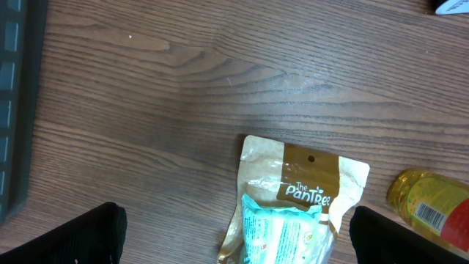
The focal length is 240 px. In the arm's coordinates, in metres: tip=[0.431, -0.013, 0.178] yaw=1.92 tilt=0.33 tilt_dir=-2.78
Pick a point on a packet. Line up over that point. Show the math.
Packet: pixel (292, 176)
Where the gripper would land: (234, 142)
Error right in the image: about 0.058 m
Error up in the image: about -0.028 m
Image right, in the arm's axes = (cos(yaw), sin(yaw)) = (cos(1.92), sin(1.92)) = (-0.342, 0.940)
Image up, in the arm's axes = (-sin(yaw), cos(yaw)) = (-0.940, -0.342)
Move = error right * image right + error up * image up = 0.058 * (-0.342, 0.940) + (-0.028) * (-0.940, -0.342) = (0.006, 0.064) m
Goal = tip + move = (0.431, -0.013) + (0.006, 0.064) = (0.437, 0.051) m
Distance to move = sqrt(0.006^2 + 0.064^2) = 0.064 m
Lined up before the move (within 0.02 m)? 0.064 >= 0.02, so no
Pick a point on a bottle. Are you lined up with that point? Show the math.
Bottle: pixel (427, 196)
Where the gripper would land: (234, 142)
Error right in the image: about 0.190 m
Error up in the image: about -0.043 m
Image right, in the arm's axes = (cos(yaw), sin(yaw)) = (cos(1.92), sin(1.92)) = (-0.342, 0.940)
Image up, in the arm's axes = (-sin(yaw), cos(yaw)) = (-0.940, -0.342)
Move = error right * image right + error up * image up = 0.190 * (-0.342, 0.940) + (-0.043) * (-0.940, -0.342) = (-0.025, 0.193) m
Goal = tip + move = (0.431, -0.013) + (-0.025, 0.193) = (0.406, 0.180) m
Distance to move = sqrt((-0.025)^2 + 0.193^2) = 0.195 m
Lined up (within 0.02 m)? 0.195 >= 0.02, so no
